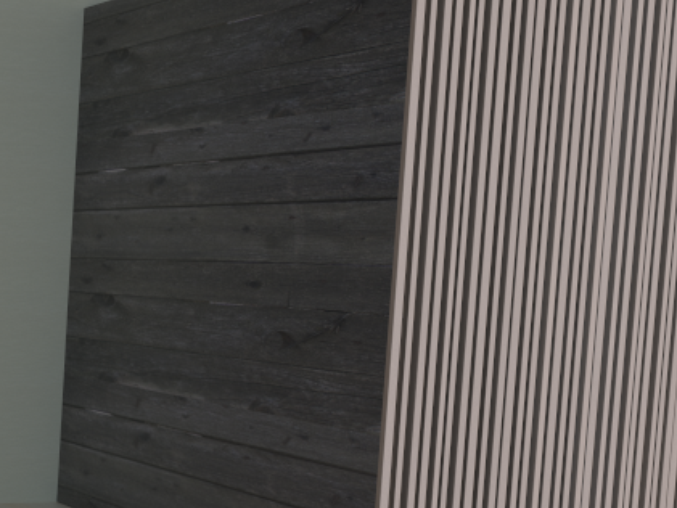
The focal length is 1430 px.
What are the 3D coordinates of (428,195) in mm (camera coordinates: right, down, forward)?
(169, -110, 2774)

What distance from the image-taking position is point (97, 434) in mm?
5845

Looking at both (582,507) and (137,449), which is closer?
(582,507)

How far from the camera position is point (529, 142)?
9.53 ft

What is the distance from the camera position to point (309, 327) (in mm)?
4653

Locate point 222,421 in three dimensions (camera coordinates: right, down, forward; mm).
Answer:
(-411, 597, 5046)

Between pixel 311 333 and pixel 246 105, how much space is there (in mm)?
911

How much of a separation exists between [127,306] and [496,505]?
3.05 meters

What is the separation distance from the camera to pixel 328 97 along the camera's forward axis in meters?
4.66

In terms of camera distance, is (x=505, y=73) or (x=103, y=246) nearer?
(x=505, y=73)

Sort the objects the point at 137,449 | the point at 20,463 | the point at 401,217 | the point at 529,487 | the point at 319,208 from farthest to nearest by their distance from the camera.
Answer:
1. the point at 20,463
2. the point at 137,449
3. the point at 319,208
4. the point at 529,487
5. the point at 401,217

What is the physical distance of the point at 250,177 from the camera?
5006mm

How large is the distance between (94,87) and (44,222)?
2.00ft

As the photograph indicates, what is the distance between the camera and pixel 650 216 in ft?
10.2

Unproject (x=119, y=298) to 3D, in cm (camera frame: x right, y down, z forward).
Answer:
(-89, 18, 575)

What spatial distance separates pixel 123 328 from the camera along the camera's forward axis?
5.72 meters

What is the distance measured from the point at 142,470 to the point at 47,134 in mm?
1554

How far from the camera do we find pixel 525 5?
2.91 metres

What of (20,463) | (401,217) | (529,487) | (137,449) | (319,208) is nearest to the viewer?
(401,217)

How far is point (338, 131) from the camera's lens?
460 cm

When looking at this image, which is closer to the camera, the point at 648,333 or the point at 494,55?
the point at 494,55

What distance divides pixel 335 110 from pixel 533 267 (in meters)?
1.82

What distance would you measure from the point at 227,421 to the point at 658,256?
225cm
